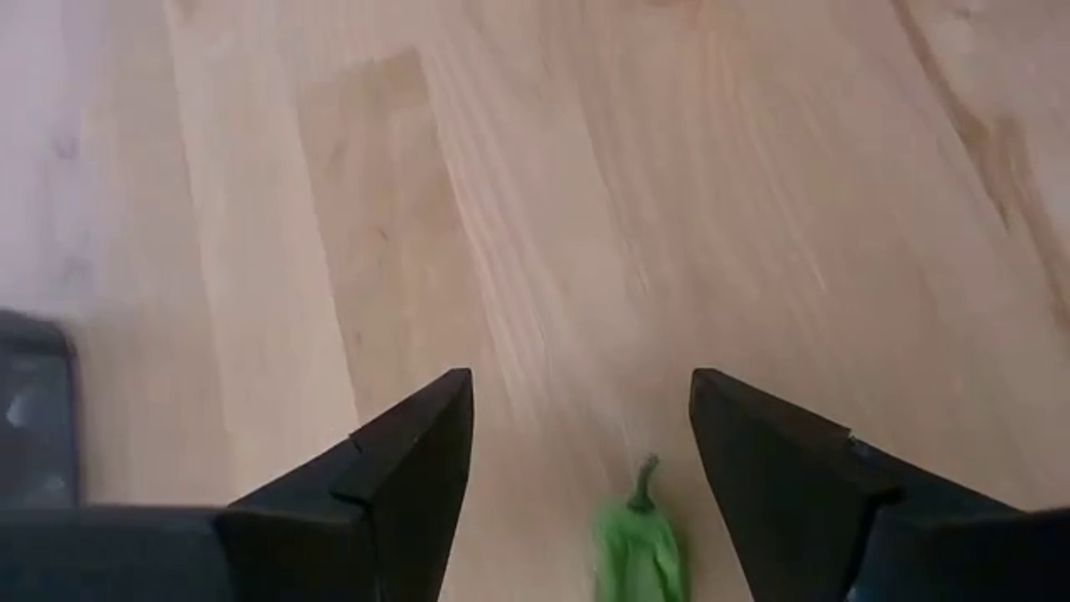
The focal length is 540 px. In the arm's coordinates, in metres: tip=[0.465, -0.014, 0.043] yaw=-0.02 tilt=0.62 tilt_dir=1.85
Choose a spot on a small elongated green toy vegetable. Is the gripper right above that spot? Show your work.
Small elongated green toy vegetable: at (641, 576)
Spot straight below the gripper: (608, 411)
Error right in the picture ≈ 0.007 m
Error up in the picture ≈ -0.042 m
Picture right, in the arm's axes = (cos(yaw), sin(yaw)) = (cos(-0.02), sin(-0.02)) = (1.000, -0.020)
Picture up, in the arm's axes = (-sin(yaw), cos(yaw)) = (0.020, 1.000)
Move = error right · picture right + error up · picture up = 0.007 · (1.000, -0.020) + (-0.042) · (0.020, 1.000) = (0.006, -0.042) m
New position = tip + move = (0.465, -0.014) + (0.006, -0.042) = (0.471, -0.056) m
Distance to move = √(0.006² + (-0.042)²) = 0.042 m
Lined up (within 0.02 m)? 0.042 ≥ 0.02, so no
